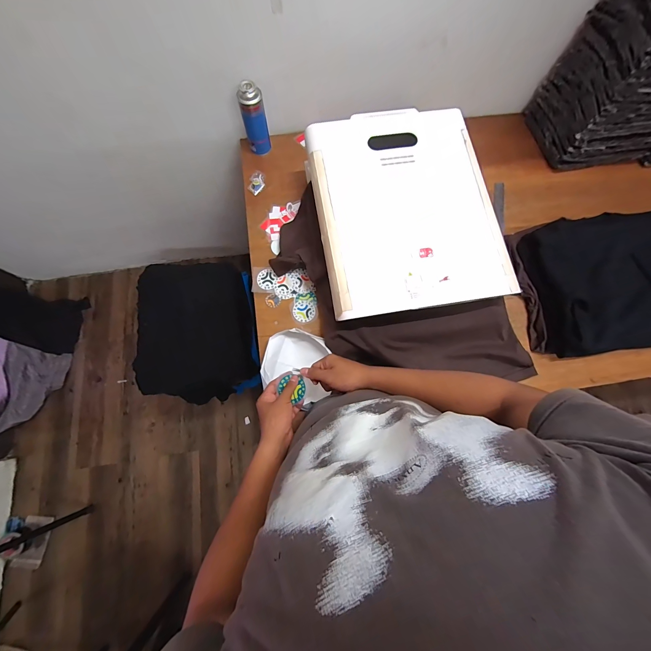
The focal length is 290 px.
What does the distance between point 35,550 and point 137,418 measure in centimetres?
64.0

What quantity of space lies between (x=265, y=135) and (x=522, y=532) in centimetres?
101.2

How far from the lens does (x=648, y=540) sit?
16.3 centimetres

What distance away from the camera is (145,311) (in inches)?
37.16

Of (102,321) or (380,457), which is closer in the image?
(380,457)

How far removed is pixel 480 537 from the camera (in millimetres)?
187

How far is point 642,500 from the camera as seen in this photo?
181mm

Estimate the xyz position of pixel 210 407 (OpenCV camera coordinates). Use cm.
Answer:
(-57.0, 40.8, 143.1)

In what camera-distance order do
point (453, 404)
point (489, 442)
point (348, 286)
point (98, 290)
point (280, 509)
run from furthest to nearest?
point (98, 290) → point (348, 286) → point (453, 404) → point (280, 509) → point (489, 442)

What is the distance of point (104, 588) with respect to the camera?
1.248m

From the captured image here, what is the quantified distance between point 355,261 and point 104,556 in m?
1.688

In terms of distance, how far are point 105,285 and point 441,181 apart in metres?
1.786

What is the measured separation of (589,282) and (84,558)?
213.5 centimetres

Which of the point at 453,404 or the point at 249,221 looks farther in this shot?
the point at 249,221

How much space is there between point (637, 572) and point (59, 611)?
6.530ft

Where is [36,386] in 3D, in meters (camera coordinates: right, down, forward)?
(-1.421, 0.299, 1.423)

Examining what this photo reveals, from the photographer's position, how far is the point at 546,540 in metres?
0.173

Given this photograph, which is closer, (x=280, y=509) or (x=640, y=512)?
(x=640, y=512)

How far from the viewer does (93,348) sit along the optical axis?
59.31 inches

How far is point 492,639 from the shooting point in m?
0.147

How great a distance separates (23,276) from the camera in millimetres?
1591

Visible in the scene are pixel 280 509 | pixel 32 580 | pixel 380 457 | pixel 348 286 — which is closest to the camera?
pixel 280 509

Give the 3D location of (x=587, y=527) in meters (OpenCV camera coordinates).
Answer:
(0.156, 0.120, 0.172)
